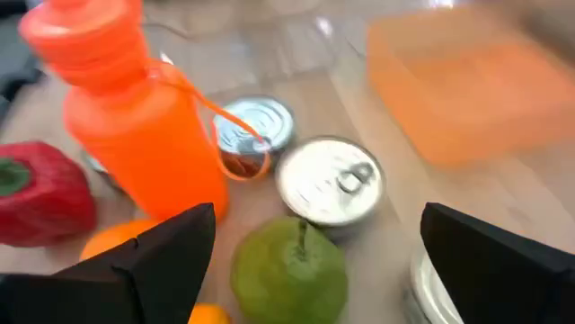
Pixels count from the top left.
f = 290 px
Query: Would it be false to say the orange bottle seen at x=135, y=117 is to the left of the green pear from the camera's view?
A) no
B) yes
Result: A) no
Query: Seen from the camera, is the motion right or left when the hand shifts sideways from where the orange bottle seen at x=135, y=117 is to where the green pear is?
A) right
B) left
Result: A) right
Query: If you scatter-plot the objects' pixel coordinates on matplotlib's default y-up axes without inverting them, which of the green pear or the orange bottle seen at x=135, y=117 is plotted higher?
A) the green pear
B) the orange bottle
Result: A) the green pear
